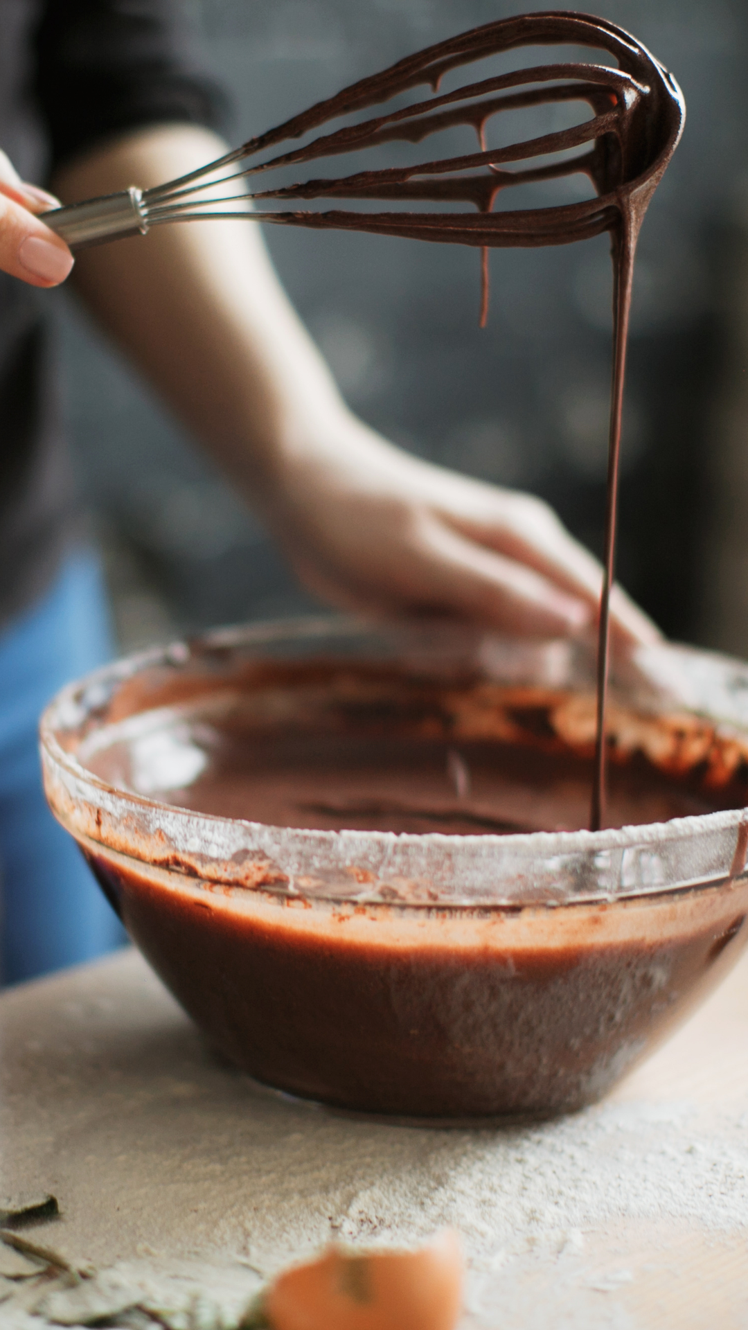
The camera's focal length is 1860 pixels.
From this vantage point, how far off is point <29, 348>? about 89.2 centimeters
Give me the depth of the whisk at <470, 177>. about 60.0 centimeters
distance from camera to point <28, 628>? about 88.4 centimeters
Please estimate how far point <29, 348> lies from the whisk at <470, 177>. about 35.3 centimeters
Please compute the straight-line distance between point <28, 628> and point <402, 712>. about 21.4 centimeters
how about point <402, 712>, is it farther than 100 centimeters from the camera no
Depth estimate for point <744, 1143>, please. about 60.9 centimeters
